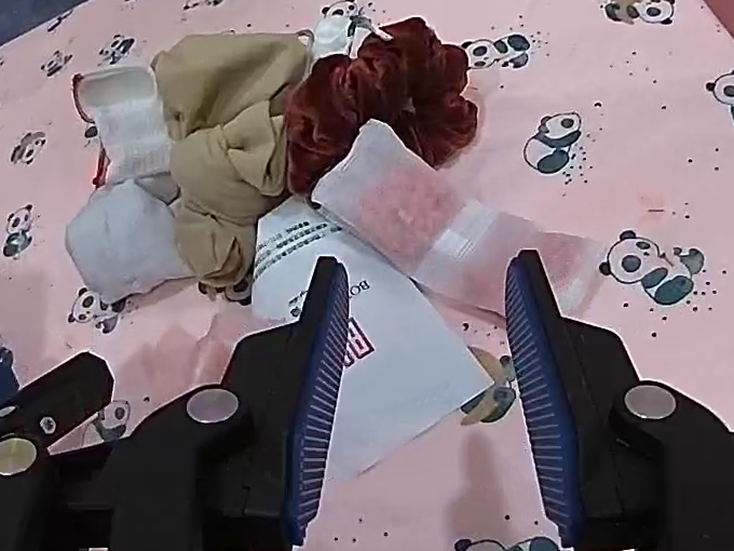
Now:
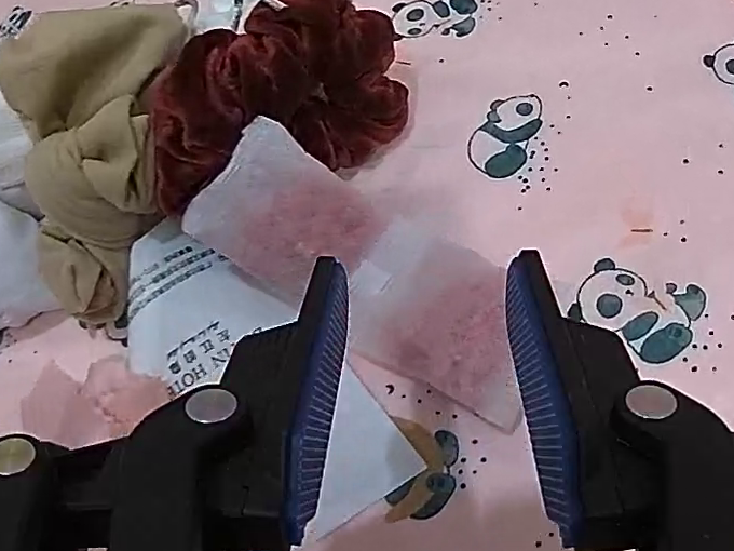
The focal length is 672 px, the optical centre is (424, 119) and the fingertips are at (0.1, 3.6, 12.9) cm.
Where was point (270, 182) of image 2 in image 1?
[380, 166]
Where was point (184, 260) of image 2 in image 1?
[302, 232]
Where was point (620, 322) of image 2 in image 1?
[639, 275]
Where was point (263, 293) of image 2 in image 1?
[368, 253]
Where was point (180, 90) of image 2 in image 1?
[311, 97]
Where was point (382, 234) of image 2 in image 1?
[461, 210]
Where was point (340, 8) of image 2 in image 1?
[430, 41]
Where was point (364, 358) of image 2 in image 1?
[446, 302]
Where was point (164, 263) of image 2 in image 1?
[286, 233]
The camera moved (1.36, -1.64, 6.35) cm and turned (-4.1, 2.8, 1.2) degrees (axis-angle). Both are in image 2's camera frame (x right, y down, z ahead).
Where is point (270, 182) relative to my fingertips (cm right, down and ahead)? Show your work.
Same point in image 1: (380, 166)
Lens distortion: small
Corrected for the turn = (380, 166) rotated by (4.1, -2.8, -1.2) degrees = (348, 119)
Disparity in x = 348 - 270 = 78 px
Pixels from centre = 348 - 424 = -76 px
Depth = (focal length * move right - pixels from centre * move ahead) / disparity = (672 * 1.36 - (-76) * 6.35) / 78 = (913.92 - (-482.6)) / 78 = 1396.52 / 78 = 17.9 cm
Right of the camera = (x - centre x) * depth / focal length = (270 - 424) * 17.9 / 672 = -4.1 cm
Down from the camera = (y - centre y) * depth / focal length = (182 - 119) * 17.9 / 672 = 1.7 cm
From the fingertips = (right, down, depth) - fingertips = (-4.1, 1.7, 17.9) - (0.1, 3.6, 12.9) = (-4.2, -1.9, 5.0) cm
Would closing now pinch that exact spot? no
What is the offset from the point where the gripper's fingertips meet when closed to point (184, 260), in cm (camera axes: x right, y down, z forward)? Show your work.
Same point in image 1: (302, 232)
Lens distortion: too large to triangulate
Depth ≈ 19.0 cm
Right of the camera ≈ -7.2 cm
Down from the camera ≈ 4.2 cm
From the fingertips = (right, down, depth) - fingertips = (-7.2, 4.2, 19.0) - (0.1, 3.6, 12.9) = (-7.3, 0.6, 6.1) cm
Would closing now pinch that exact spot? no
